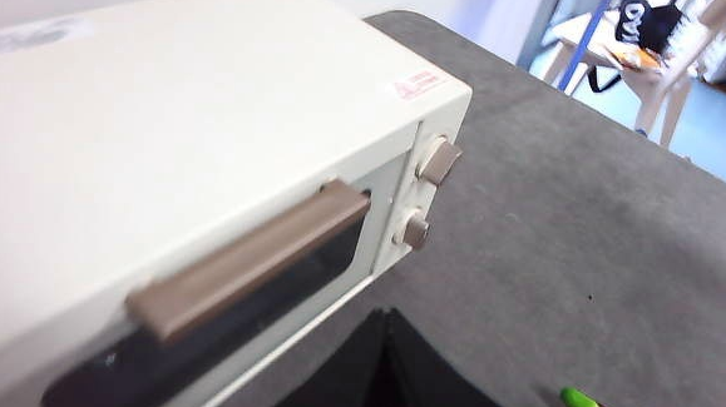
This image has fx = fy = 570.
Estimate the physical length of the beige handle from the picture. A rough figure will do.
Around 134 millimetres, longest side.

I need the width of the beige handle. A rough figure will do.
Around 25 millimetres, I'd say.

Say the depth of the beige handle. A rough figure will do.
The depth is 246 millimetres.

